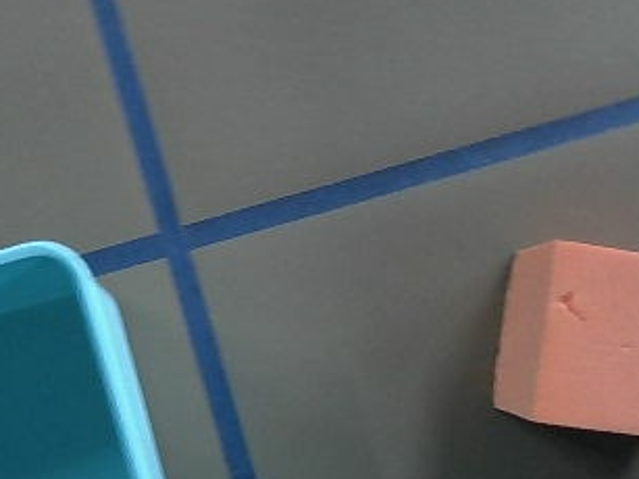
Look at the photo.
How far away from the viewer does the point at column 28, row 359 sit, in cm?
38.7 cm

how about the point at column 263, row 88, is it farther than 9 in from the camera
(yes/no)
Yes

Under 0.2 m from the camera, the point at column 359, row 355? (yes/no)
No

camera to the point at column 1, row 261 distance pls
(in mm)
283 mm

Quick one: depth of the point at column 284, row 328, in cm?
40.0 cm

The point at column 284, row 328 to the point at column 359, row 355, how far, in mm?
33 mm

